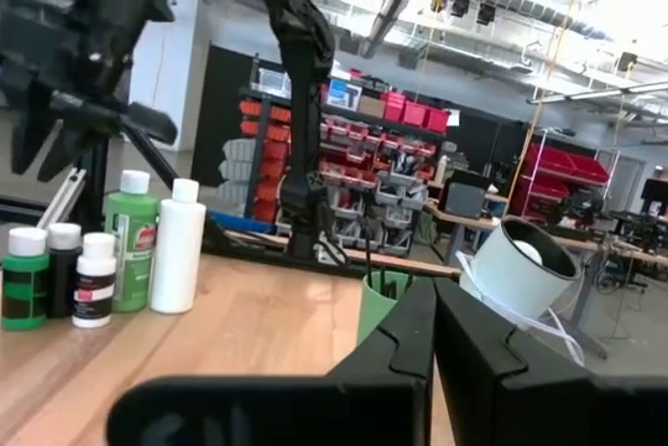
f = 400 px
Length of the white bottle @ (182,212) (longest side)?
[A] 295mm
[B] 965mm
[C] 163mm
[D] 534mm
[C]
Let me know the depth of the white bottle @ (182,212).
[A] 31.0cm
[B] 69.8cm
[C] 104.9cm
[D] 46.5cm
[D]
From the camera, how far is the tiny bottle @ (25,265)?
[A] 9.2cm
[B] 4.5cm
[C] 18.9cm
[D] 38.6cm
[D]
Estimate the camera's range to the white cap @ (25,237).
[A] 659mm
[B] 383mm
[B]
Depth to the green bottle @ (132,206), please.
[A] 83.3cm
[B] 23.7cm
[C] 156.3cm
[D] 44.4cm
[D]
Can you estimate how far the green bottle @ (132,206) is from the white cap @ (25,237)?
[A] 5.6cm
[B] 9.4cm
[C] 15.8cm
[B]
